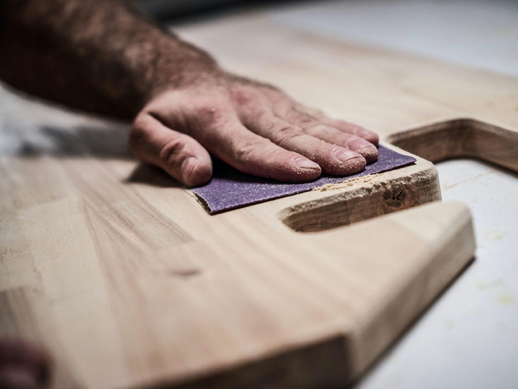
Operator: How much larger is the depth of the point at (343,215) than that of the point at (364,265)? Give it in inches.
Robot: 2.6 inches
Operator: Give me the depth of the purple sandpaper. Give it in inches.
Robot: 17.1 inches
Operator: Tell me the distance from the camera to the point at (39,277). Give it in inches.
Robot: 15.3 inches
